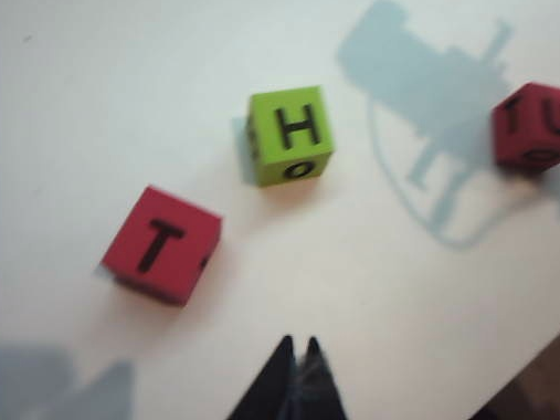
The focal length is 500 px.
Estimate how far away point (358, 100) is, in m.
0.420
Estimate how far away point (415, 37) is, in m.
0.458
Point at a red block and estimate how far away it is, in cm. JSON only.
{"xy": [538, 124], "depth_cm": 38.8}
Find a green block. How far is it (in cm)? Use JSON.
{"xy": [289, 138], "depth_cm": 33.8}
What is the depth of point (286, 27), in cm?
42.8
